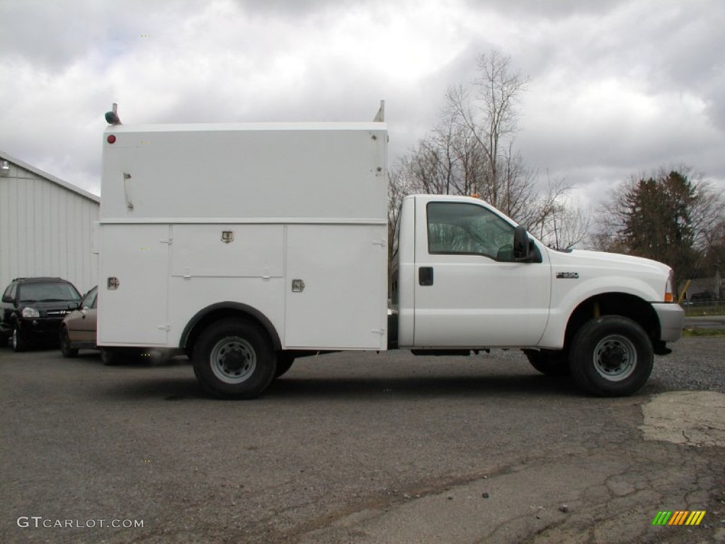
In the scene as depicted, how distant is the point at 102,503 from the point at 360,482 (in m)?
1.70

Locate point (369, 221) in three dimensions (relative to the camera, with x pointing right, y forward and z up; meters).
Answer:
(0.08, 6.87, 0.56)

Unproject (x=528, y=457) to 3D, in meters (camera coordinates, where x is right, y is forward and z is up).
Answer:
(1.30, 4.83, -1.46)

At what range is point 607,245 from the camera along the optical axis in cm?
5562

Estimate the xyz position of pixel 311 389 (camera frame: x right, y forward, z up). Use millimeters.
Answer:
(-661, 8039, -1539)

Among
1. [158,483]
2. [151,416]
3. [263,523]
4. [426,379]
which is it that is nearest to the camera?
[263,523]

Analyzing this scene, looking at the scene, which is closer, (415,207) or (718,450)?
(718,450)

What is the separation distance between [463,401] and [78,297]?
1212cm

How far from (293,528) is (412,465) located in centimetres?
134

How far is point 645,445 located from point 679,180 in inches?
2347

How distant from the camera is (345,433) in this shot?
223 inches

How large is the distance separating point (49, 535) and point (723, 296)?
236ft

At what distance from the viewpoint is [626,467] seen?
15.0 feet

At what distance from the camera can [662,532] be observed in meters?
3.52

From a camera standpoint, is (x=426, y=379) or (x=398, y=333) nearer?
(x=398, y=333)

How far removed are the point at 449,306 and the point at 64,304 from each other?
11417 mm

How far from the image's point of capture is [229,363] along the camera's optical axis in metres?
7.12

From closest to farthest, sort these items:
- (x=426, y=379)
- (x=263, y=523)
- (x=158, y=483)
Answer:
1. (x=263, y=523)
2. (x=158, y=483)
3. (x=426, y=379)

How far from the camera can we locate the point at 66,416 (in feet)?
21.6

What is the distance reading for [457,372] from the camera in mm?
9398

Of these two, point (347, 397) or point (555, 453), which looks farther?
point (347, 397)

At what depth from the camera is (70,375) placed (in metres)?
10.0

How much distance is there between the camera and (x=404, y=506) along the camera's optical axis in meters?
3.88
